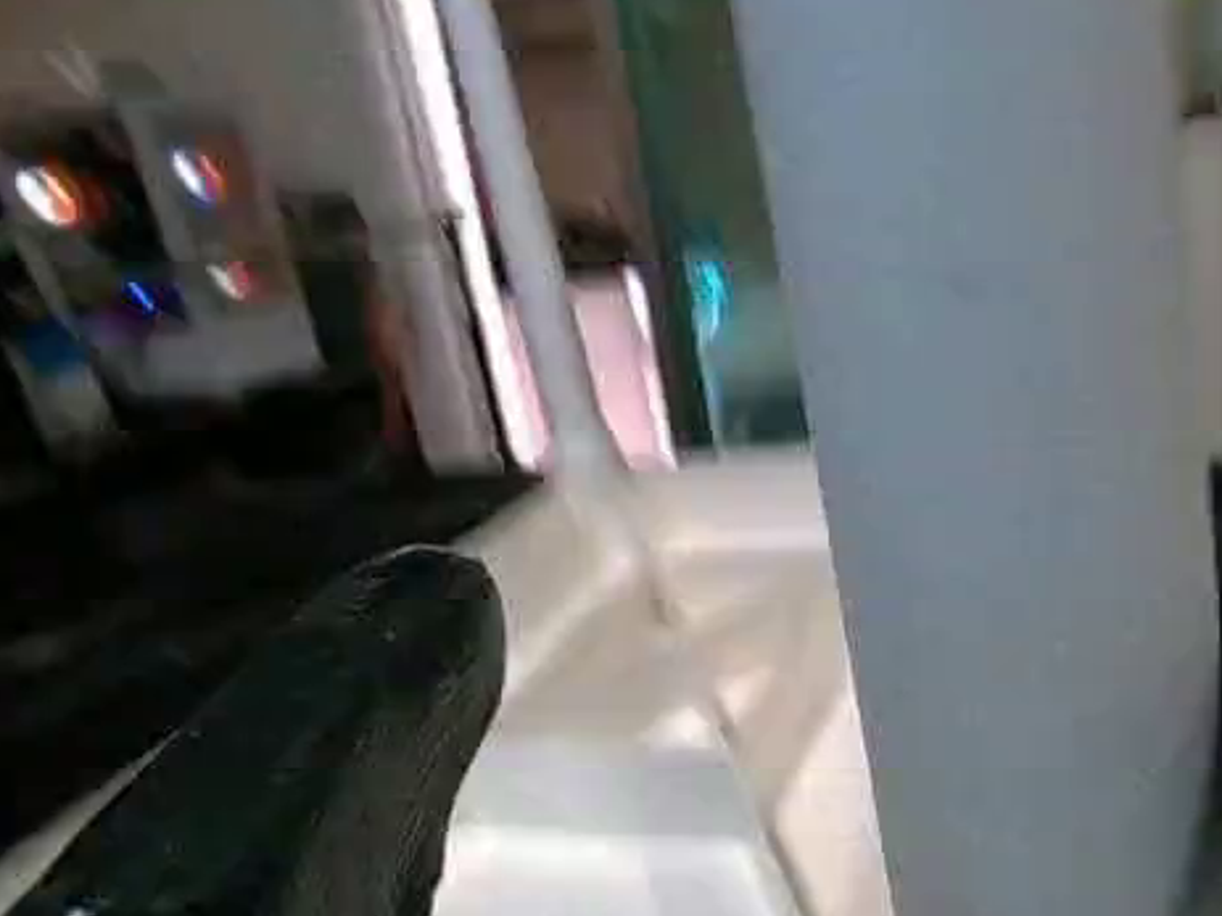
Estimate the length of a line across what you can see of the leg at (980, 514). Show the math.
Real size ≈ 3.4 cm
Opposite edges: (830, 526), (1209, 496)
Size in the image = √((1209 − 830)² + (526 − 496)²) = 380 px
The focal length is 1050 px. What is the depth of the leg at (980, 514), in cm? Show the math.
Distance from the camera = focal length × real size / size in the image = 1050 × 3.4 / 380 = 9.4 cm
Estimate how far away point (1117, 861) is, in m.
0.095
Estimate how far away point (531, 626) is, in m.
0.444
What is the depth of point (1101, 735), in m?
0.092
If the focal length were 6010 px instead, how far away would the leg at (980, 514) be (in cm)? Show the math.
Distance from the camera = focal length × real size / size in the image = 6010 × 3.4 / 380 = 53.8 cm
